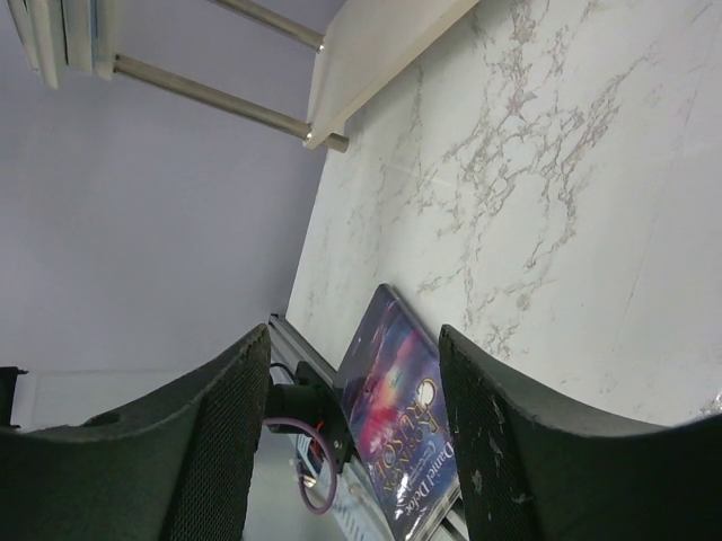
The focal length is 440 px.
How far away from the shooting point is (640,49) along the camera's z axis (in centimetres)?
29.4

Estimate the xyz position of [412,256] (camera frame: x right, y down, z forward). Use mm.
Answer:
(59, -17, 485)

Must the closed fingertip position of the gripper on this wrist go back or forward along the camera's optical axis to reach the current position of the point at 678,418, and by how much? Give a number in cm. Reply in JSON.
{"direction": "forward", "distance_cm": 8.6}

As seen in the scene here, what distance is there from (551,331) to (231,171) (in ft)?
2.081

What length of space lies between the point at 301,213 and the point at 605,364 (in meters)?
0.661

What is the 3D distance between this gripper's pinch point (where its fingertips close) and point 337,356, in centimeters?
45.7

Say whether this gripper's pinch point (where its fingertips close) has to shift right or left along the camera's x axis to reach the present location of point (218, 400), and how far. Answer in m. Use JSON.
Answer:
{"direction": "left", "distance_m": 0.027}

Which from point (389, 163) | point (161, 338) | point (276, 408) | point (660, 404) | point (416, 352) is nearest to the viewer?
point (660, 404)

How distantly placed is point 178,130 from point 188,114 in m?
0.032

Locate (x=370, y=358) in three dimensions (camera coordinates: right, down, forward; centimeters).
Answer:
(1.3, 9.5, 48.1)

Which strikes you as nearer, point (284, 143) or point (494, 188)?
point (494, 188)

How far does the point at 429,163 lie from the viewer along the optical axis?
0.491m

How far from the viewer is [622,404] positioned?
26.1 cm

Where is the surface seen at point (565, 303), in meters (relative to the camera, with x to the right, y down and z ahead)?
(0.145, 0.023, 0.308)

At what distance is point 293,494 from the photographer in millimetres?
622

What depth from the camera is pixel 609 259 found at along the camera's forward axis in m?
0.285

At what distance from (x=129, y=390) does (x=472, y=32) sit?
21.06 inches

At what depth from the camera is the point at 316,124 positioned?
2.138 feet

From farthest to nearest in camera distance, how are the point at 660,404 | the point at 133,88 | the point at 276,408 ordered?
1. the point at 133,88
2. the point at 276,408
3. the point at 660,404

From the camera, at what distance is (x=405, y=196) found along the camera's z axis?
52.1cm

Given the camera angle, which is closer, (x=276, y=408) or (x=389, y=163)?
(x=276, y=408)

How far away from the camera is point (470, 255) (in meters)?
0.403

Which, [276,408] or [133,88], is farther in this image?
[133,88]

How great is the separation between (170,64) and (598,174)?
678 millimetres

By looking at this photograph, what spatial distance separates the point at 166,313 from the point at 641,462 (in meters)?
0.829

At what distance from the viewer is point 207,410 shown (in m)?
0.085

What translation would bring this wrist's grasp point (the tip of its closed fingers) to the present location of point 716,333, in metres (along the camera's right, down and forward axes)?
(0.188, 0.011, 0.078)
